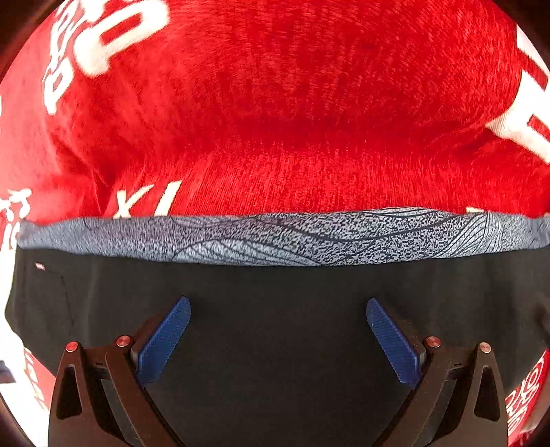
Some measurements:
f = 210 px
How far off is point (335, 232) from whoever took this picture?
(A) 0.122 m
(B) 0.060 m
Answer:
(A) 0.122 m
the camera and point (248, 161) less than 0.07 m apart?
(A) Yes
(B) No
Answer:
(B) No
